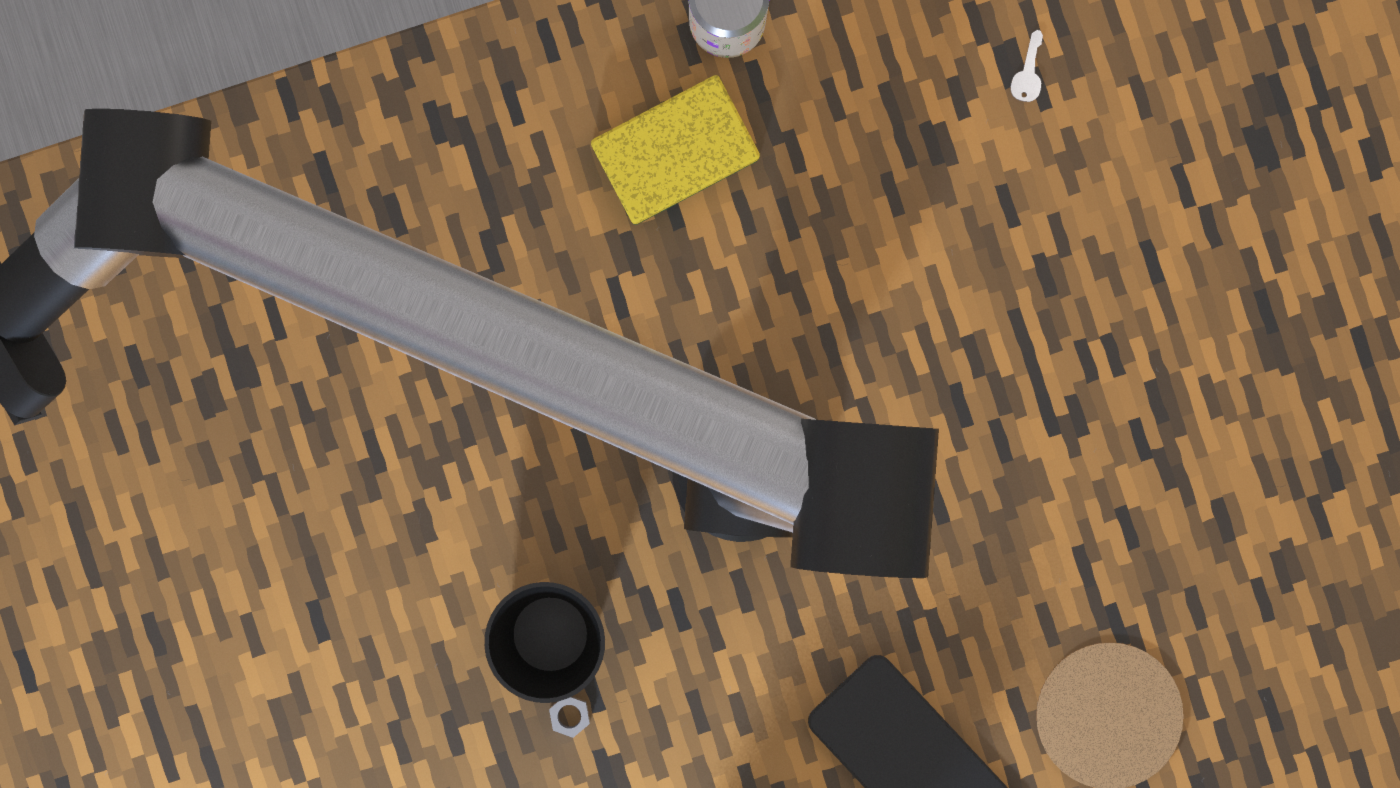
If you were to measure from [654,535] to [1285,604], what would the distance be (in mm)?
441

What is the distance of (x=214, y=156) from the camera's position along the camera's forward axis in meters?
2.30

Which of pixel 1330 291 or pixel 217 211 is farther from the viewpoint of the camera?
pixel 1330 291

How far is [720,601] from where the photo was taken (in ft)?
7.55

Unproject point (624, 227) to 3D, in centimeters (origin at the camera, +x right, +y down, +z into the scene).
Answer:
(-5.2, -11.6, 230.2)

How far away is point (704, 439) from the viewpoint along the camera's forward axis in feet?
5.77

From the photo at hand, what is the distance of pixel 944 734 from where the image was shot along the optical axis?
2.29 meters

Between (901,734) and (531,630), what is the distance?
0.27 meters

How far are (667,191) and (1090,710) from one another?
464mm

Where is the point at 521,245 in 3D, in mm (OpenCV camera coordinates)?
(-124, -103, 2301)

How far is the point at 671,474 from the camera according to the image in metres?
2.30

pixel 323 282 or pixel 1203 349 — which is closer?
pixel 323 282

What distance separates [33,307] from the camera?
6.388 feet

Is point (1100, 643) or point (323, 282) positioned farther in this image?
point (1100, 643)

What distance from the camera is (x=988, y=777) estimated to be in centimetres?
229.1

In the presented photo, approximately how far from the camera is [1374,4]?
7.553ft

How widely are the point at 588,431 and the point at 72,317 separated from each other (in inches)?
24.88
